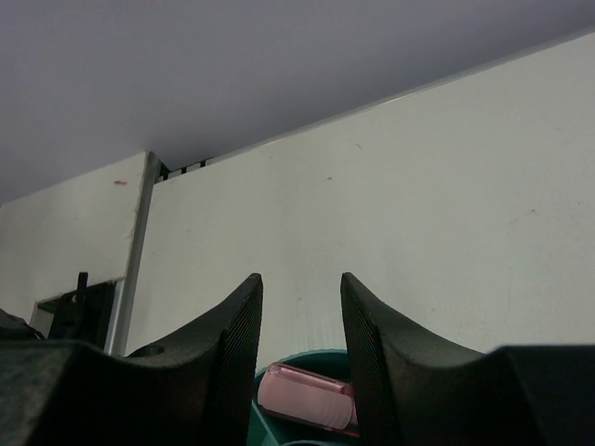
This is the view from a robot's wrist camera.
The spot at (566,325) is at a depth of 24.3 cm.
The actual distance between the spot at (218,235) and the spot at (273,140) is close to 14.8 cm.
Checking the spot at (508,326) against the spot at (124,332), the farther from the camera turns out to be the spot at (124,332).
